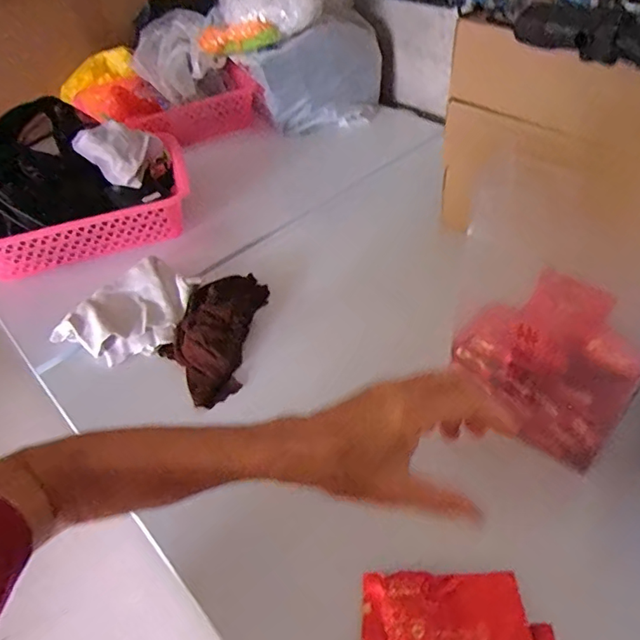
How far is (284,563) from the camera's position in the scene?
1.566 ft

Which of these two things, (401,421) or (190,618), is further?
(190,618)

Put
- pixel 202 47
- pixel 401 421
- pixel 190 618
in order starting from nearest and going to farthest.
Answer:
pixel 401 421 → pixel 190 618 → pixel 202 47

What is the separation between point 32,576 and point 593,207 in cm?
64.0

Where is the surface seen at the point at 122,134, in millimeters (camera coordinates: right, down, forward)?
(-285, -269, 741)

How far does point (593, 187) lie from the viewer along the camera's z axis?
52.1 centimetres

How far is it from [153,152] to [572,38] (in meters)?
0.565

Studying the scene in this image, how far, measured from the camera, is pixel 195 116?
92.7 cm

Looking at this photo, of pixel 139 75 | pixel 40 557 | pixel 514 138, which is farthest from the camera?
pixel 139 75

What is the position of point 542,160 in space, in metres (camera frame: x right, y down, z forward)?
(0.240, -0.171, 0.552)

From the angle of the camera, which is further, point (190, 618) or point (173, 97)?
point (173, 97)

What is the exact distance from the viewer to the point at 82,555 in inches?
18.90

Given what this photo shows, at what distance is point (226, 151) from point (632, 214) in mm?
675

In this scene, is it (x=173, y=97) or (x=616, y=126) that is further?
(x=173, y=97)

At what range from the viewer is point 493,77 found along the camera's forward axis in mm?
557

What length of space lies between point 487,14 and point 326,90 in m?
0.401

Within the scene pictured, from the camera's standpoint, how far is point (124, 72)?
1009mm

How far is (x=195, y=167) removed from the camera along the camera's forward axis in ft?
3.012

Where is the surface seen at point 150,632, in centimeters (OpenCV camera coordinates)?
(-16.5, 30.4, 49.8)

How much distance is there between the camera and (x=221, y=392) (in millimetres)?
533

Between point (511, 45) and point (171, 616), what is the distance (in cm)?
67.1

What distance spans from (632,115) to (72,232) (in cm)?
64.6

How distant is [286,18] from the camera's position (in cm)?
79.2
